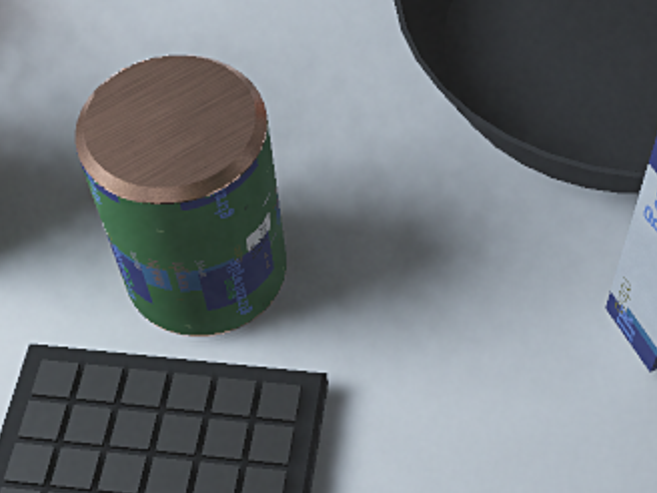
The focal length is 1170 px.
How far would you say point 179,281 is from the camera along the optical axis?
0.482m

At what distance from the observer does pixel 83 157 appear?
0.448 metres

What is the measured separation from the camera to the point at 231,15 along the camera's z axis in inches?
24.98

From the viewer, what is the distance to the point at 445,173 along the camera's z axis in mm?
570

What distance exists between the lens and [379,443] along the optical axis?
0.493 m

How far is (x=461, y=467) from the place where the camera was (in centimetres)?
48.6

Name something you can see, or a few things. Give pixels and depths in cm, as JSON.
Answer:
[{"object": "can", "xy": [187, 191], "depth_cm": 43.6}]
